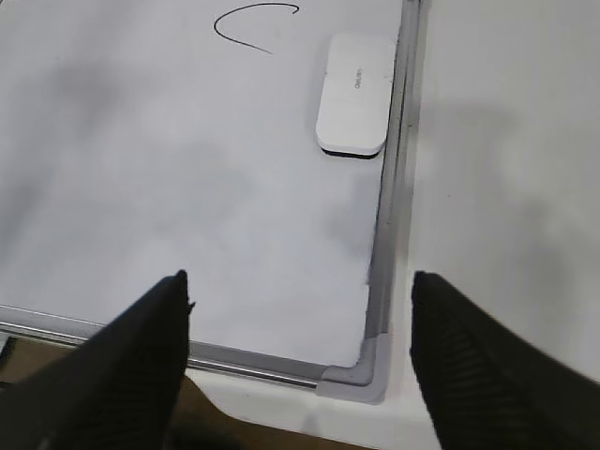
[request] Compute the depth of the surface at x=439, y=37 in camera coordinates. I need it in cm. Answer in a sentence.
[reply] The estimated depth of the surface at x=439, y=37 from the camera is 47.1 cm.
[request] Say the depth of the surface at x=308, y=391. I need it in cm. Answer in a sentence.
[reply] The surface at x=308, y=391 lies at roughly 33.3 cm from the camera.
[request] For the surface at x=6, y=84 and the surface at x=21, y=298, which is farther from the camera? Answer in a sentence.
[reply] Looking at the surface at x=6, y=84 and the surface at x=21, y=298, the one further back is the surface at x=6, y=84.
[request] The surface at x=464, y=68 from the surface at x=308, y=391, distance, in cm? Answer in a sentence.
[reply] Measured point to point, the surface at x=464, y=68 and the surface at x=308, y=391 are 33.2 cm apart.
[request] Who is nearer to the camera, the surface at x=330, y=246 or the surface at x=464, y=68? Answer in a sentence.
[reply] In this photo, of the surface at x=330, y=246 and the surface at x=464, y=68, the one closer to the camera is the surface at x=330, y=246.
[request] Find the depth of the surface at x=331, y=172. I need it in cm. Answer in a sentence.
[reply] The surface at x=331, y=172 is at a depth of 40.3 cm.
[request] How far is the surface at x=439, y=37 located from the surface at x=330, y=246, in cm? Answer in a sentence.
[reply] The Euclidean distance from the surface at x=439, y=37 to the surface at x=330, y=246 measures 25.4 cm.
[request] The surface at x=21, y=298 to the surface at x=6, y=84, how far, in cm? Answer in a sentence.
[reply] The segment joining the surface at x=21, y=298 and the surface at x=6, y=84 has a length of 22.7 cm.
